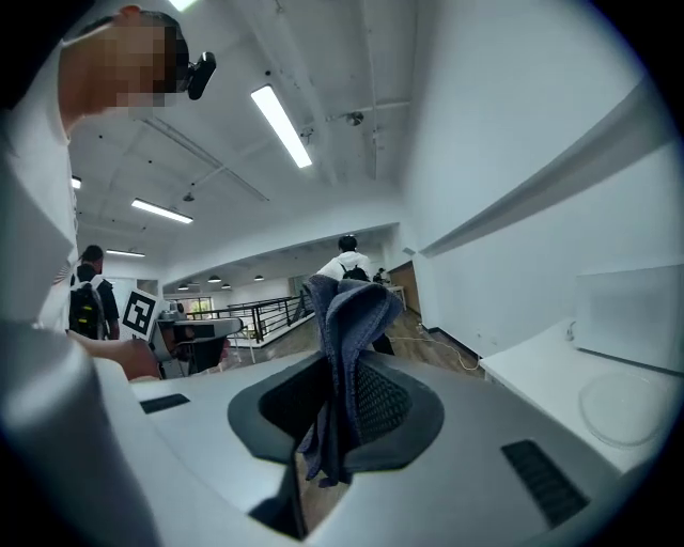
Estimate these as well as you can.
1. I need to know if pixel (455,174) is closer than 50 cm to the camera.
No
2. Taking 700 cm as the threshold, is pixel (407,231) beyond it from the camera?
No
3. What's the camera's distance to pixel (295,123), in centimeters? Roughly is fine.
Around 163 cm
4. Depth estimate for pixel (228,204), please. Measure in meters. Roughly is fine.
Around 3.24 m
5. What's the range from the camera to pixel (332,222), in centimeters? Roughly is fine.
Around 310 cm
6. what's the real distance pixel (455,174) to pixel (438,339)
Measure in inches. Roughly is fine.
Around 92 in
